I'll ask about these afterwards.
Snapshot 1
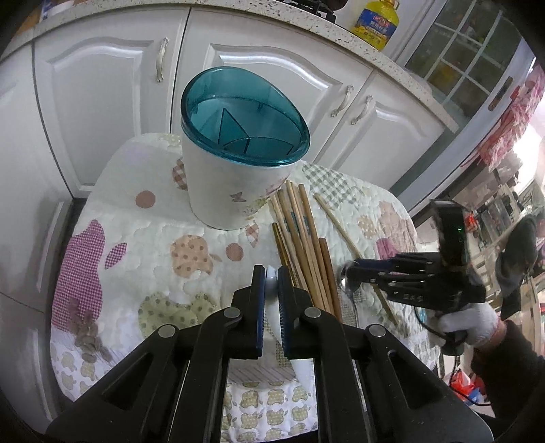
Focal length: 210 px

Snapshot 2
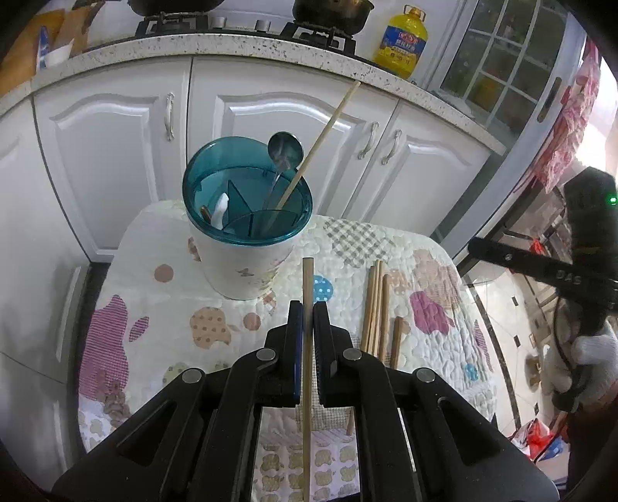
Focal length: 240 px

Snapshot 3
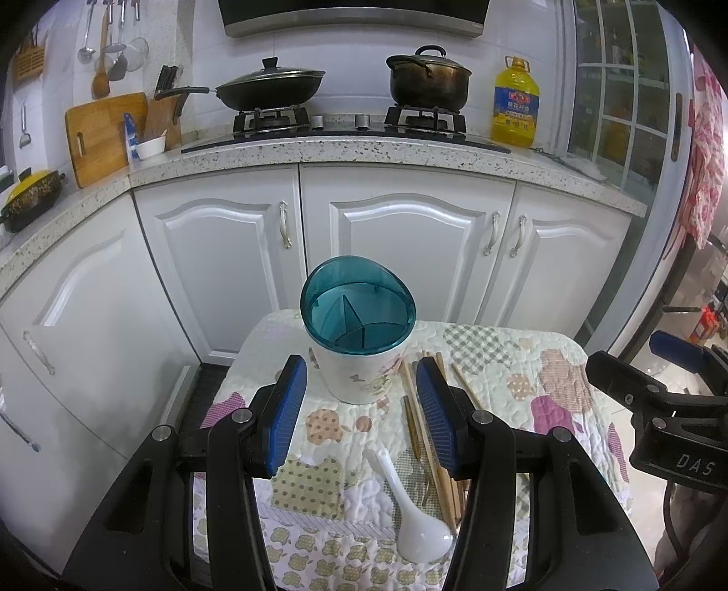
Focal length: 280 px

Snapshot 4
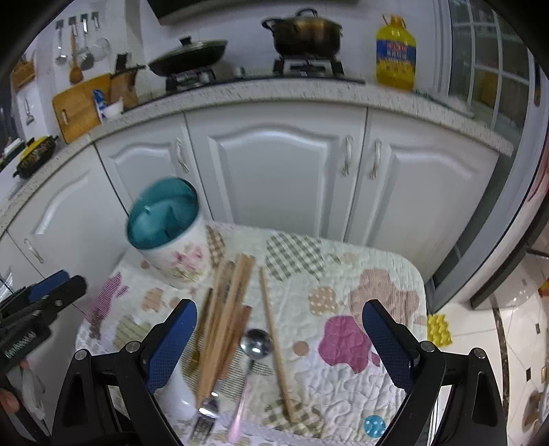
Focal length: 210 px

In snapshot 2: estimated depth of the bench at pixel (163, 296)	23.8 cm.
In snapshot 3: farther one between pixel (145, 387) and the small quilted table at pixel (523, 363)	Pixel (145, 387).
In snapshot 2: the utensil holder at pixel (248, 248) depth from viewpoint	17.9 cm.
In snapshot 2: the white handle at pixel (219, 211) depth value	16.0 cm.
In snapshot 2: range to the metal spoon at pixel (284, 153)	22.3 cm.
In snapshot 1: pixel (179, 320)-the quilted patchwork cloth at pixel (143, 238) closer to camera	Pixel (179, 320).
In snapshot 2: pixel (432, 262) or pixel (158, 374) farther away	Pixel (432, 262).
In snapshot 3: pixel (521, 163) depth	43.4 cm.
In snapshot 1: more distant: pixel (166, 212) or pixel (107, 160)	Pixel (107, 160).
